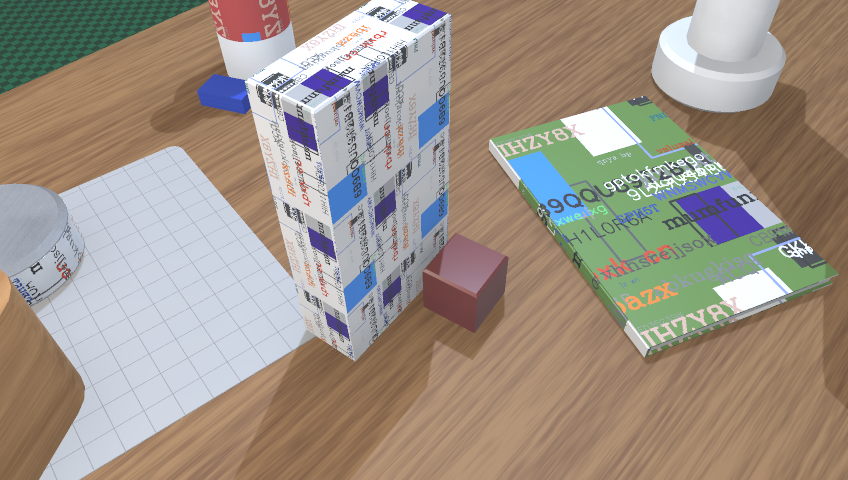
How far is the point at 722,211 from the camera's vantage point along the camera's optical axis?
432mm

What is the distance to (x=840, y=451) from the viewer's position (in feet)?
1.089

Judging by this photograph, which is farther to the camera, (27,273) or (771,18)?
(771,18)

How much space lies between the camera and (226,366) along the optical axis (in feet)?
1.215

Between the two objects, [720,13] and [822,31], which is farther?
[822,31]

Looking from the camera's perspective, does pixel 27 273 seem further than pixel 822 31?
No

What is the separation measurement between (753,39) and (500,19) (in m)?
0.220

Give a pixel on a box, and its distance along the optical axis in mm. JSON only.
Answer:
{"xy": [360, 164], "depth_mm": 289}

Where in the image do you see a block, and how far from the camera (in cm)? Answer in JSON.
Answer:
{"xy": [225, 94], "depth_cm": 52.2}

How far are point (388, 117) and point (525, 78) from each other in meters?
0.292

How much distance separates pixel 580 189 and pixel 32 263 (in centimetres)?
33.6

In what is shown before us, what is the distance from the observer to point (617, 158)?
469 millimetres

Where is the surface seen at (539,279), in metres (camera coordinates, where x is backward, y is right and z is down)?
(-0.409, 0.070, 0.024)

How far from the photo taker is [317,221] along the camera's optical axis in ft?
0.977

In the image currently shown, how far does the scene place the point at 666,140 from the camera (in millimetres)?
482

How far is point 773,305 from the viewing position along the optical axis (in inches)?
15.42

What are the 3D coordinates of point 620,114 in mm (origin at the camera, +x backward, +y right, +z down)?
(-503, 147, -94)

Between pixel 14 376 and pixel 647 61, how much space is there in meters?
0.503

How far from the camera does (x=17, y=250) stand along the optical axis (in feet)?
1.260
